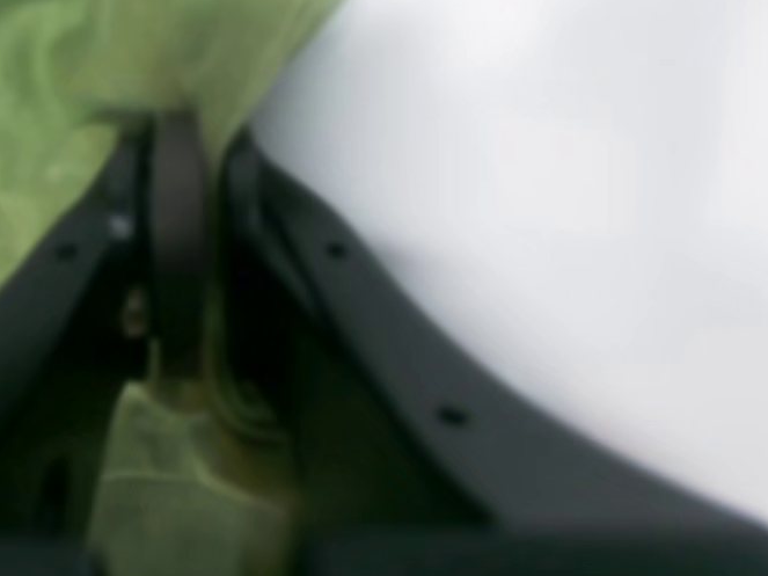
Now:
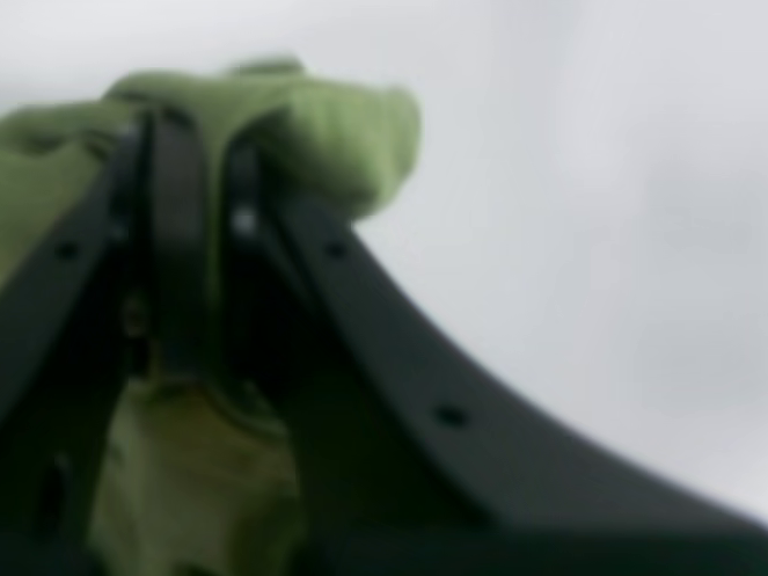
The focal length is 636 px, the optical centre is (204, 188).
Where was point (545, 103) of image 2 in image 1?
out of view
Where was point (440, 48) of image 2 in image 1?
out of view
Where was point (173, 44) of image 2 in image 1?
out of view
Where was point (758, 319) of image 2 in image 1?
out of view
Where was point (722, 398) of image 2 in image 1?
out of view
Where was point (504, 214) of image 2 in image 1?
out of view
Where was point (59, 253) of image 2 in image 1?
on the gripper
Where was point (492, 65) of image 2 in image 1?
out of view
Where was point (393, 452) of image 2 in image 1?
on the gripper
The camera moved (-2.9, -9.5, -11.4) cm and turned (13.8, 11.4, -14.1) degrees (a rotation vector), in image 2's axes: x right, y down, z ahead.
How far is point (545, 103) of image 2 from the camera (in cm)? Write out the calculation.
Same point in image 1: out of view, so can't triangulate
Depth by eye ≈ 24.4 cm
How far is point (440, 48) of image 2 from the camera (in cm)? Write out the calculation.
Same point in image 1: out of view, so can't triangulate
Depth by eye ≈ 26.5 cm
